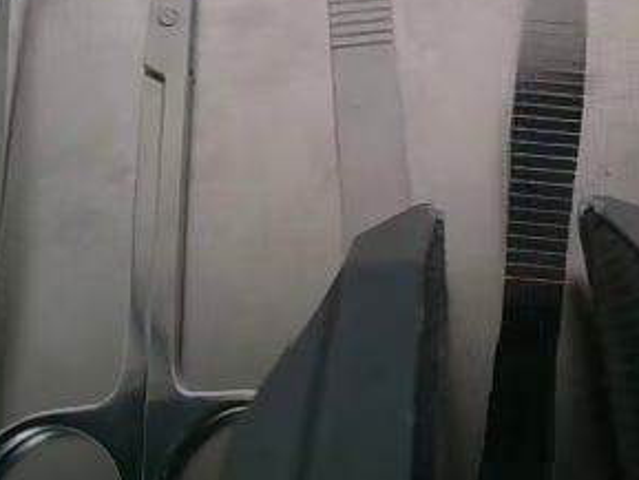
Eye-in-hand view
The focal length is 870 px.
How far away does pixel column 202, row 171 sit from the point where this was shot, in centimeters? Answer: 11.9
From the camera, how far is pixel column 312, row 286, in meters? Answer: 0.112
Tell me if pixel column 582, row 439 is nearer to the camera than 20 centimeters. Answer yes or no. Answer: Yes.
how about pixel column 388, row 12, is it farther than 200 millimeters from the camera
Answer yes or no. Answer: No.
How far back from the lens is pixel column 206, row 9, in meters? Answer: 0.129
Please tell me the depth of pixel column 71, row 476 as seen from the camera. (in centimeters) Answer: 10.3
